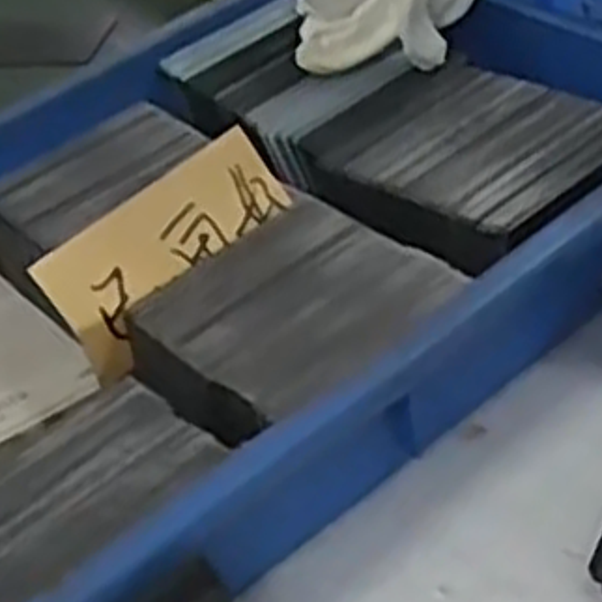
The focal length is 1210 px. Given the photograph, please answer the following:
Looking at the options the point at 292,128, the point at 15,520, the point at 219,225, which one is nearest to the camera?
the point at 15,520

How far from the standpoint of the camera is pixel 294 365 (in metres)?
0.376

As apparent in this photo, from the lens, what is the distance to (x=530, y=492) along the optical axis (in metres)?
0.391

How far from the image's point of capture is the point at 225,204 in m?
0.432

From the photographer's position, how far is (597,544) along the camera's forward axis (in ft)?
1.209

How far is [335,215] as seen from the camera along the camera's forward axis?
0.431 metres

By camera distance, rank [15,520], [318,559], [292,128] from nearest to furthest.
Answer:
[15,520] → [318,559] → [292,128]

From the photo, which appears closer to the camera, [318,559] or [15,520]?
[15,520]

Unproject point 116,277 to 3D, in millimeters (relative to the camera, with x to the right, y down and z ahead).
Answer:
(-62, -8, 413)

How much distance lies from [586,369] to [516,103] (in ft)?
0.356

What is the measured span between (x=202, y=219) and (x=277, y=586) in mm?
130

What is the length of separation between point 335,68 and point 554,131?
10.0cm

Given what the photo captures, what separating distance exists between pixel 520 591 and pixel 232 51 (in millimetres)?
277

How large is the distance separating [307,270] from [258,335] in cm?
3.5

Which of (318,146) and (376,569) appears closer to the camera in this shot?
(376,569)

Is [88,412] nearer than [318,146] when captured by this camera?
Yes

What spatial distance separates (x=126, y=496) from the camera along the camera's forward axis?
34.6 centimetres

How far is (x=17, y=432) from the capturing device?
1.475 ft

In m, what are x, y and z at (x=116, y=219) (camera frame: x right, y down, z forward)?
(-0.063, -0.028, 0.414)

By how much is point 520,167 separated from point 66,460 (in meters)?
0.190

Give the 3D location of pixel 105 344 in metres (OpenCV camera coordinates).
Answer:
(-0.066, 0.015, 0.411)

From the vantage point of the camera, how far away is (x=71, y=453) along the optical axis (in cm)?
36.3

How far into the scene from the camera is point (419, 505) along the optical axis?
1.296 ft
